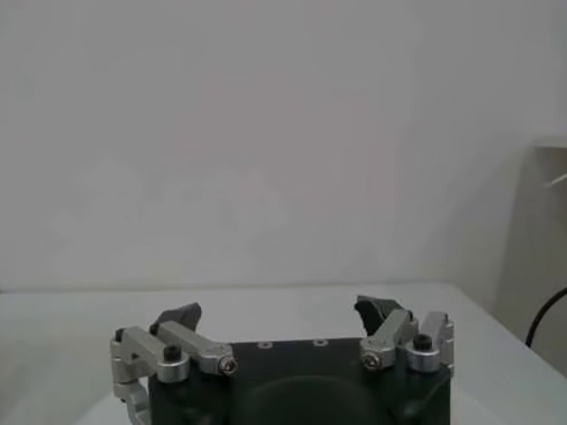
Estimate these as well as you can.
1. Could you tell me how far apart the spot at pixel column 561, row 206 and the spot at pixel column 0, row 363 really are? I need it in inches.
29.3
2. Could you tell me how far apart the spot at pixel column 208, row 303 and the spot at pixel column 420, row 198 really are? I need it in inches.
13.4
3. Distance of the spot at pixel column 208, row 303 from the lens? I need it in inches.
21.1
